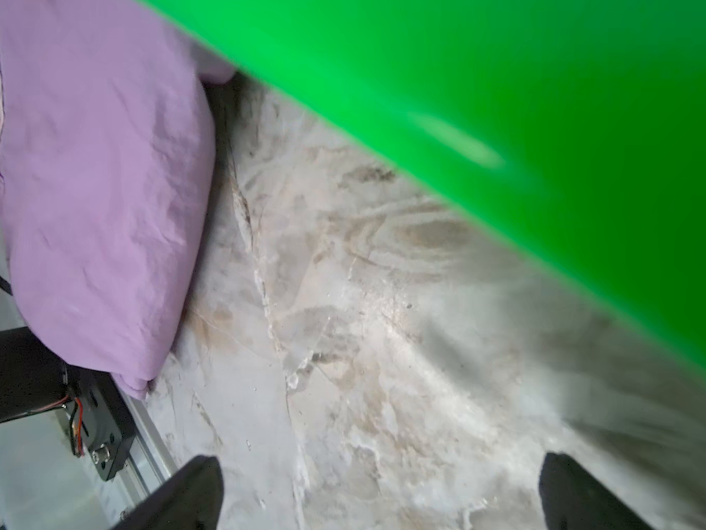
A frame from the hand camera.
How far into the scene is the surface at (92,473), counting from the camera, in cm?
32.9 cm from the camera.
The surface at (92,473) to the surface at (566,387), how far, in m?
Approximately 0.396 m.
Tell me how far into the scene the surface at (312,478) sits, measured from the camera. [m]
The depth is 0.171 m.
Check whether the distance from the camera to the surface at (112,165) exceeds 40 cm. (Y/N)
N
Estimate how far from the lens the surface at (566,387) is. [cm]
About 10.1 cm.
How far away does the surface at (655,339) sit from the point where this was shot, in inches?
3.4 in from the camera.
